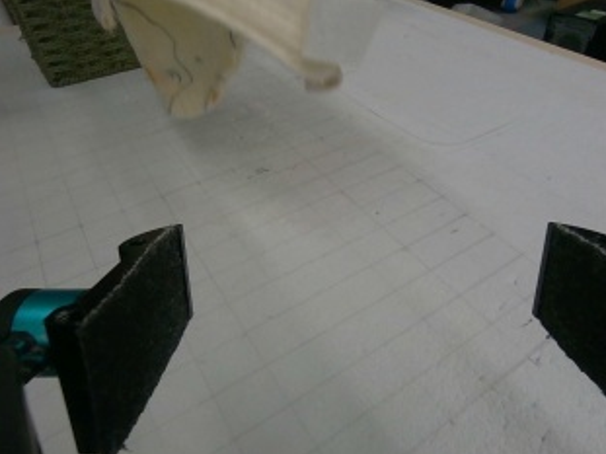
Which of these is closer to the viewer: point (45, 137) or point (493, 408)?
Answer:
Point (493, 408)
From point (427, 256), how far is point (265, 225)?
Answer:
9.1 cm
Need the farther of point (361, 334) and point (427, 256) from the camera.
Answer:
Point (427, 256)
Estimate the camera's range to point (166, 197).
Answer:
26.4 cm
In terms of distance to the camera, which is greater: point (338, 423) or point (265, 225)?
Answer:
Point (265, 225)
